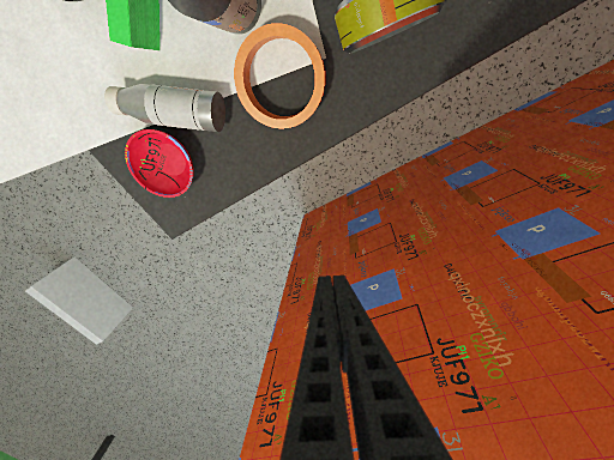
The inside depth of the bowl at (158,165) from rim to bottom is 1.0 inches.
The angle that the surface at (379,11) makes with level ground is 16°.
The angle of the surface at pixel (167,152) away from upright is 90°.
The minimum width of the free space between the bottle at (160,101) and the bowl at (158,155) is 0.2 inches.
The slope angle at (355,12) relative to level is 41°.
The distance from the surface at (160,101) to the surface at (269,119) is 4.6 inches.
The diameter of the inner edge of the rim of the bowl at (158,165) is 3.2 inches.
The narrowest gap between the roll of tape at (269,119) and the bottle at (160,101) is 0.9 inches.
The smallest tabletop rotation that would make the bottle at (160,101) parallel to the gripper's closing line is 8°.
